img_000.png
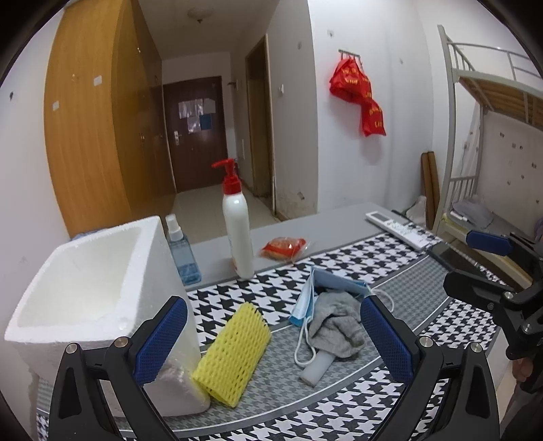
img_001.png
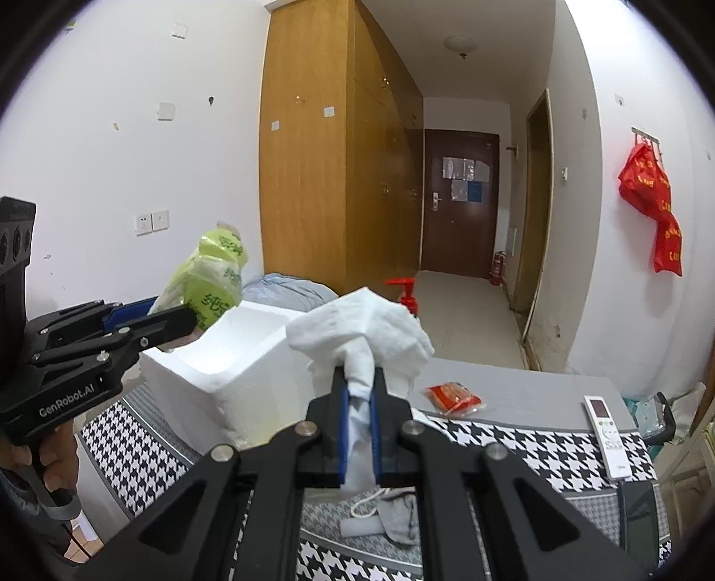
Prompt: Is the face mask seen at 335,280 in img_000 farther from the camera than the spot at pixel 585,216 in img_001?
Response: no

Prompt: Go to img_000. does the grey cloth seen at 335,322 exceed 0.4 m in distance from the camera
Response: no

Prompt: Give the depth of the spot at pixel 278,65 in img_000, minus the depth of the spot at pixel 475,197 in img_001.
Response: -1.9 m

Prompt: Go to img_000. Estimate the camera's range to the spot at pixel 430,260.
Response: 0.4 m

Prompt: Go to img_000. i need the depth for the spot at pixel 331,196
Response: 1.5 m

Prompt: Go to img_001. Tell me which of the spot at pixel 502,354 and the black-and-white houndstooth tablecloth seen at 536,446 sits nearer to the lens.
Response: the black-and-white houndstooth tablecloth seen at 536,446

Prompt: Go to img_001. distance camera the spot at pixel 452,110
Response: 2.9 m

